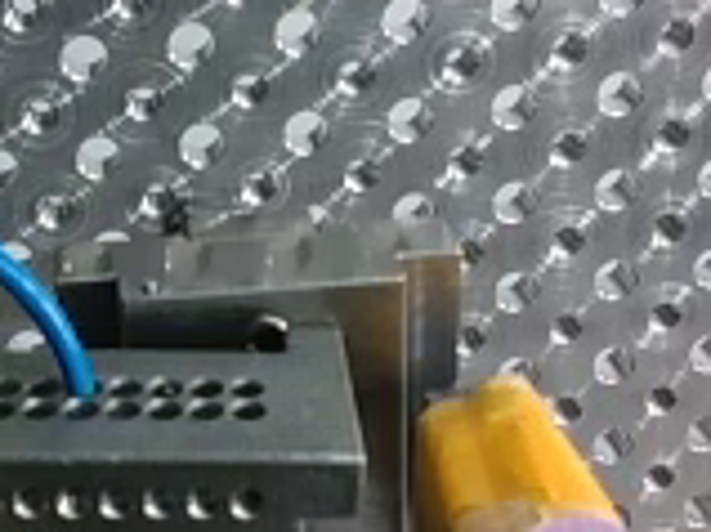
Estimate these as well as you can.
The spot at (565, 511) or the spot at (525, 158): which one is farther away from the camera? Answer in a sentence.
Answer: The farther one is the spot at (525, 158).
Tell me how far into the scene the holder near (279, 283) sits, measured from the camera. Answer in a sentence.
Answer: The holder near (279, 283) sits about 0.128 m away.
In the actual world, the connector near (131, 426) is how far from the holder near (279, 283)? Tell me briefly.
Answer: Approximately 0.022 m.
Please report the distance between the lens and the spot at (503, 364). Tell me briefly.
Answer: 0.290 m or so.
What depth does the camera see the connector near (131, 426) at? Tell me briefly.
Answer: Roughly 0.114 m.
